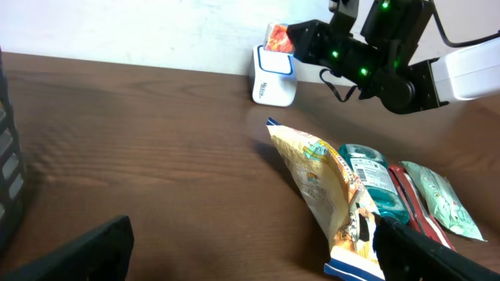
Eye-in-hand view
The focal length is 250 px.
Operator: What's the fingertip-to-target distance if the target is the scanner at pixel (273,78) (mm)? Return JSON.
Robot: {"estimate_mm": 430}
